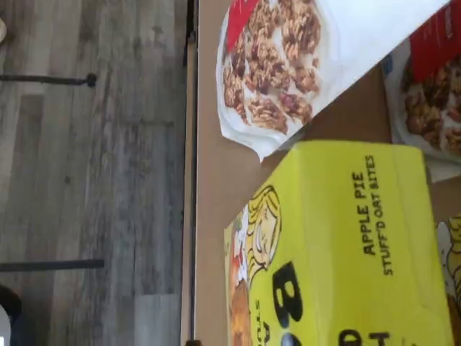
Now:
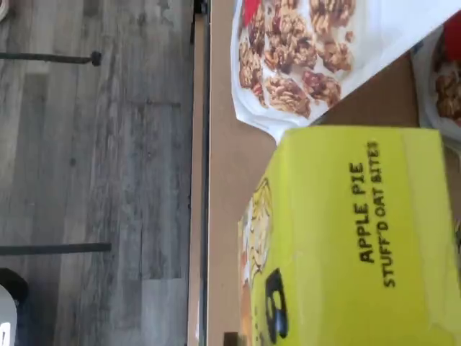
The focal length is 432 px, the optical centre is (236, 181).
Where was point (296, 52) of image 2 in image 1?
[272, 76]
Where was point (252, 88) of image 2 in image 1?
[235, 107]
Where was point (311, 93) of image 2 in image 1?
[287, 111]
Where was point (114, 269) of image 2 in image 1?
[108, 286]
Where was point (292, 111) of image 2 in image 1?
[272, 128]
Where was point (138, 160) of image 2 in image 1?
[132, 177]
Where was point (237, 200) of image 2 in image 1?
[223, 210]
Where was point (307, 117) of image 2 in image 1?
[285, 133]
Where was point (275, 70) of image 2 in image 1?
[255, 91]
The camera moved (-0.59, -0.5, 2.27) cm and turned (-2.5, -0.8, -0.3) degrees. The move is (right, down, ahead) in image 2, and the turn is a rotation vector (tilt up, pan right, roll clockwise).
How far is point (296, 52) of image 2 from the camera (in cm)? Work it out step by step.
Match in image 1: (272, 76)
Lens distortion: small
Without the rotation = (272, 76) rotated by (2.5, 0.8, 0.3) degrees = (279, 56)
Parallax in x = 279 - 296 = -17 px
Pixels from centre = 279 - 236 = 43 px
Depth = (focal length * move right - pixels from centre * move ahead) / parallax = (432 * (-0.59) - 43 * 2.27) / (-17) = (-254.88 - 97.61) / (-17) = -352.49 / (-17) = 20.7 cm
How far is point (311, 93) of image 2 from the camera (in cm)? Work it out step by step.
Match in image 1: (287, 111)
Lens distortion: small
Without the rotation = (287, 111) rotated by (2.5, 0.8, 0.3) degrees = (294, 92)
Parallax in x = 294 - 311 = -17 px
Pixels from centre = 294 - 236 = 58 px
Depth = (focal length * move right - pixels from centre * move ahead) / parallax = (432 * (-0.59) - 58 * 2.27) / (-17) = (-254.88 - 131.66) / (-17) = -386.54 / (-17) = 22.7 cm
